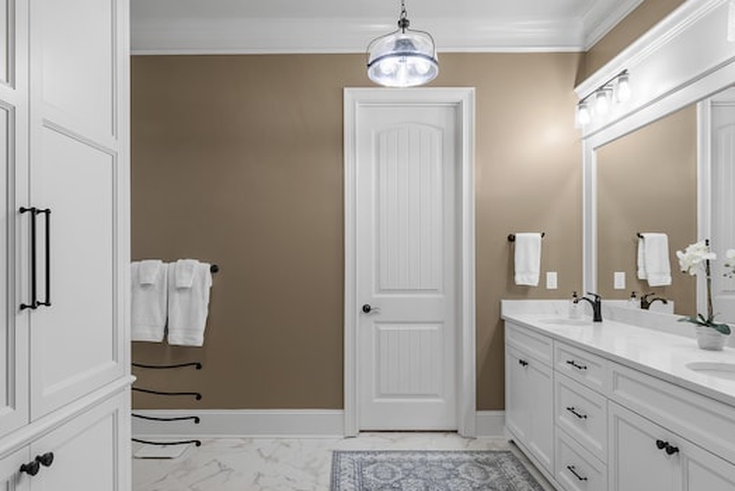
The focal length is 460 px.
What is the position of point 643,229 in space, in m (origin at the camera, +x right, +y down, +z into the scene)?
(1.52, -0.08, 2.64)

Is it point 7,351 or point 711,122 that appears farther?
point 711,122

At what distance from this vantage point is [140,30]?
3.18m

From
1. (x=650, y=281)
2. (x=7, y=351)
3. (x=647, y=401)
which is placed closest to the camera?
(x=7, y=351)

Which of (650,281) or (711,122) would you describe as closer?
(711,122)

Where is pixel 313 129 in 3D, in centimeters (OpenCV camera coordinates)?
(-38, -80, 324)

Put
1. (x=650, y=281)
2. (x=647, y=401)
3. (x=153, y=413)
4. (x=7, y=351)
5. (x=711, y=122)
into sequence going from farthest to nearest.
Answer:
(x=153, y=413) > (x=650, y=281) > (x=711, y=122) > (x=647, y=401) > (x=7, y=351)

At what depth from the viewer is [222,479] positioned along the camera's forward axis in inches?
99.2

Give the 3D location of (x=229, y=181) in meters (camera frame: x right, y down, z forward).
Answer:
(-0.96, -0.44, 3.20)

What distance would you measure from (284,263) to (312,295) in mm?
297

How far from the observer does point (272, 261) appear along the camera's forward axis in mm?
3193

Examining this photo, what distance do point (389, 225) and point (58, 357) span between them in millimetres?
2382

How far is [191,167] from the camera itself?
10.5 ft

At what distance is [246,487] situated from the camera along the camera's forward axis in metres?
2.43

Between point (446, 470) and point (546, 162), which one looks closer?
point (446, 470)

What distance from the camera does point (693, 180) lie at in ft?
7.47

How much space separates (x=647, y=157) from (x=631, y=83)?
1.58 feet

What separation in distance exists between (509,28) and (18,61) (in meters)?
3.05

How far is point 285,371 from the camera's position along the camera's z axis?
3.17 meters

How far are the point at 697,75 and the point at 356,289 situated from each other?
85.6 inches

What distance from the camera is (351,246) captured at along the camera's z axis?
3.20m

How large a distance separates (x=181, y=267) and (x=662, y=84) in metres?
2.99

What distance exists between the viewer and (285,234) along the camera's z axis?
10.5 feet
